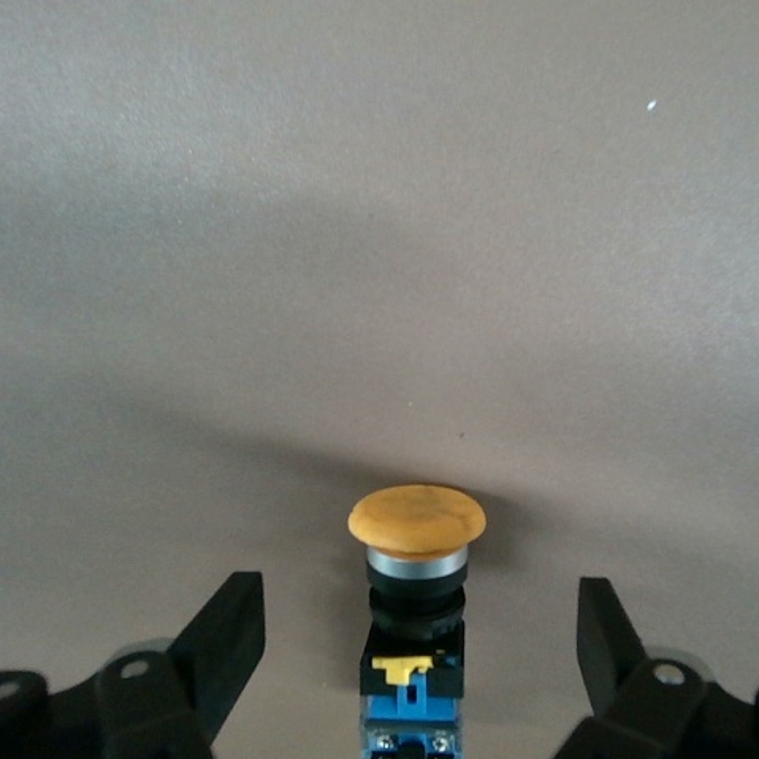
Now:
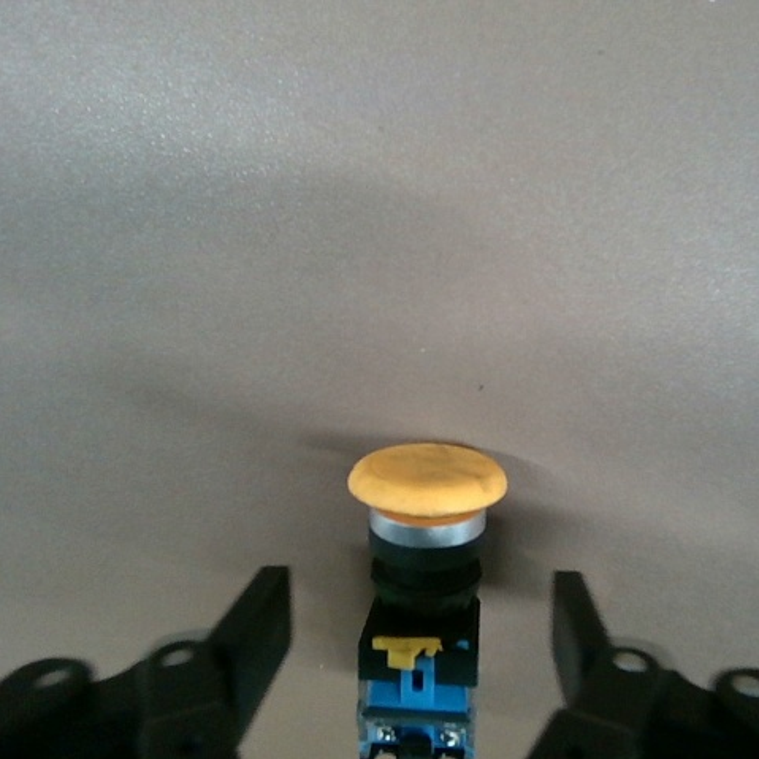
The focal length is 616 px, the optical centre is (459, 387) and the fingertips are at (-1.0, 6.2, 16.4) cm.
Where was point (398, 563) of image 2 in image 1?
[393, 592]
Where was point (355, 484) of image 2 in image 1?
[355, 525]
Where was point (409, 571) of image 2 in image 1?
[402, 599]
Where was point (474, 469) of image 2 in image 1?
[458, 510]
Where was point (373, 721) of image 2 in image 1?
[373, 731]
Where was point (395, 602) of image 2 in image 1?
[390, 627]
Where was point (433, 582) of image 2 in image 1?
[424, 608]
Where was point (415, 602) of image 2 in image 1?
[409, 626]
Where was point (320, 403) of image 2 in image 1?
[310, 425]
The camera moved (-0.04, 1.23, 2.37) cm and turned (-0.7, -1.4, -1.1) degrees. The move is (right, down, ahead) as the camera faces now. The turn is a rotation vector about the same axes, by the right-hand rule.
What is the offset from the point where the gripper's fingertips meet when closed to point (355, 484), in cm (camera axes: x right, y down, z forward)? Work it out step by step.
Same point in image 1: (355, 525)
Lens distortion: small
Corrected for the turn = (355, 525) rotated by (0.7, 1.4, 1.1) degrees = (368, 515)
Shift in y = 515 - 484 = 31 px
Pixels from centre = 515 - 387 = 128 px
Depth = (focal length · move down - pixels from centre · move ahead) / shift = (616 · 1.23 - 128 · 2.37) / 31 = (757.68 - 303.36) / 31 = 454.32 / 31 = 14.7 cm
Right of the camera = (x - centre x) · depth / focal length = (355 - 459) · 14.7 / 616 = -2.5 cm
Down from the camera = (y - centre y) · depth / focal length = (484 - 387) · 14.7 / 616 = 2.3 cm
Offset = (right, down, depth) - fingertips = (-2.5, 2.3, 14.7) - (-1.0, 6.2, 16.4) = (-1.5, -3.9, -1.7) cm
Between the fingers? no
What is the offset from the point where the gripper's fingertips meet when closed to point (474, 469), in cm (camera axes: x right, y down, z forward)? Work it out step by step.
Same point in image 1: (458, 510)
Lens distortion: small
Corrected for the turn = (458, 510) rotated by (0.7, 1.4, 1.1) degrees = (471, 502)
Shift in y = 502 - 469 = 33 px
Pixels from centre = 502 - 387 = 115 px
Depth = (focal length · move down - pixels from centre · move ahead) / shift = (616 · 1.23 - 115 · 2.37) / 33 = (757.68 - 272.55) / 33 = 485.13 / 33 = 14.7 cm
Right of the camera = (x - centre x) · depth / focal length = (474 - 459) · 14.7 / 616 = 0.4 cm
Down from the camera = (y - centre y) · depth / focal length = (469 - 387) · 14.7 / 616 = 2.0 cm
Offset = (right, down, depth) - fingertips = (0.4, 2.0, 14.7) - (-1.0, 6.2, 16.4) = (1.4, -4.2, -1.7) cm
Between the fingers? no
